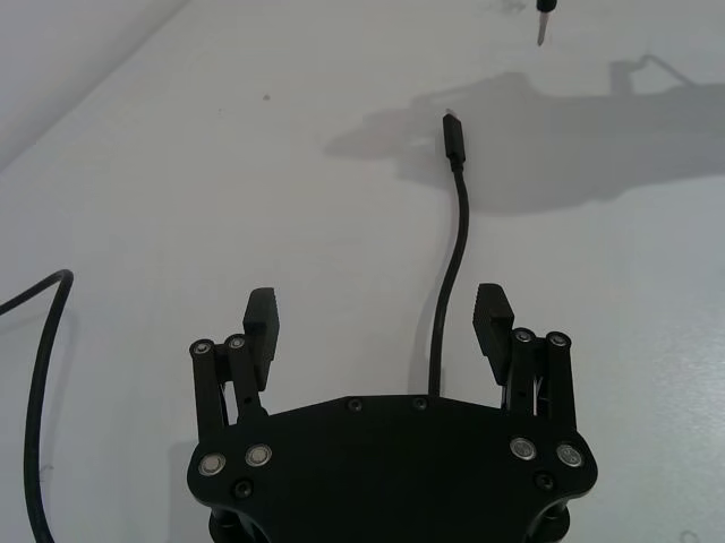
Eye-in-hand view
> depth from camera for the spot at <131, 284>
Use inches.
12.4 in.
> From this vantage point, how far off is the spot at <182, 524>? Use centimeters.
22.2 cm.
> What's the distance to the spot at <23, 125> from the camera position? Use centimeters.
40.1 cm.
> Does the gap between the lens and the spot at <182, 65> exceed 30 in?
No.
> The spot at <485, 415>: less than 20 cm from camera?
Yes.
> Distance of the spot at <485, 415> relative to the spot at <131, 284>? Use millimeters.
282 mm.
